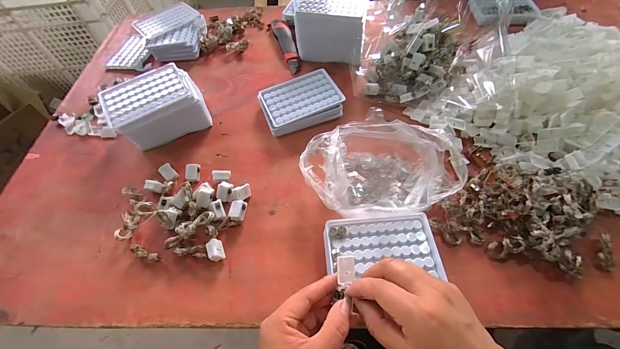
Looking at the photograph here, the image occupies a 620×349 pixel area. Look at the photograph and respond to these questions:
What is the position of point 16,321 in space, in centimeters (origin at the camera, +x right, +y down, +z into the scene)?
(-36.6, 18.3, 35.0)

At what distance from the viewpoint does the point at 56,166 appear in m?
0.479

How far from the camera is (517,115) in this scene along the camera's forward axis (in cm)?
44.7

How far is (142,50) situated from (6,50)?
73.5cm

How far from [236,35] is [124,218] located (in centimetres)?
46.8

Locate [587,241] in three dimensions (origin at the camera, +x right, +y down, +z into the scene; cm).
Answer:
(36.6, 8.8, 37.0)

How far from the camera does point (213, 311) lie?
0.341m

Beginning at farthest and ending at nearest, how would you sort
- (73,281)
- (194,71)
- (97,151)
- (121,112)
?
(194,71) → (97,151) → (121,112) → (73,281)

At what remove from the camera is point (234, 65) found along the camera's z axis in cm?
59.8

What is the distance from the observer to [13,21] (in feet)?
2.822

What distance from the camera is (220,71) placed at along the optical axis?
59.2cm

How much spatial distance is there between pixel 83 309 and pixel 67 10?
0.969 m

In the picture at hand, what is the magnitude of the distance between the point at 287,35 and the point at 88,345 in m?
0.976

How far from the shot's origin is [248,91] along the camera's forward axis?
1.806 ft

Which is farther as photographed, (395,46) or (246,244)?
(395,46)

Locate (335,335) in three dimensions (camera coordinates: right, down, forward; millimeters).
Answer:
(22, 140, 245)

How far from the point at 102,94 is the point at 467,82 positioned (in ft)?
2.018

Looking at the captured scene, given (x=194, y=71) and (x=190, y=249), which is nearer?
(x=190, y=249)

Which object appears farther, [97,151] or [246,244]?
[97,151]

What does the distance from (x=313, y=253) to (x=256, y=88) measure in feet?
1.135

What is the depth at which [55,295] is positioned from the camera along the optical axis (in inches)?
14.46

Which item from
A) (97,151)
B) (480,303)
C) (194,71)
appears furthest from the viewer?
(194,71)

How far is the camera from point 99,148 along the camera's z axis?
1.616 ft
